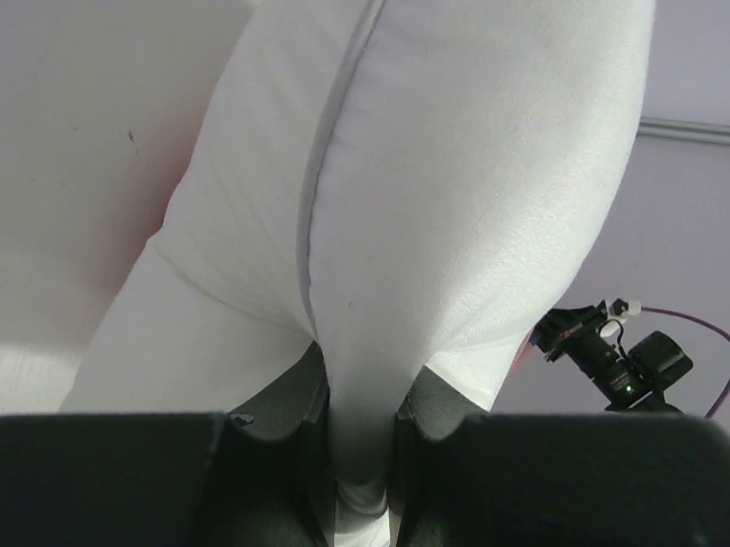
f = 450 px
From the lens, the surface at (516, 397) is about 98.1 centimeters away.
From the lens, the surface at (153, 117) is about 29.0 centimeters away.
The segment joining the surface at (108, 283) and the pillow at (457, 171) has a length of 27.9 centimeters.
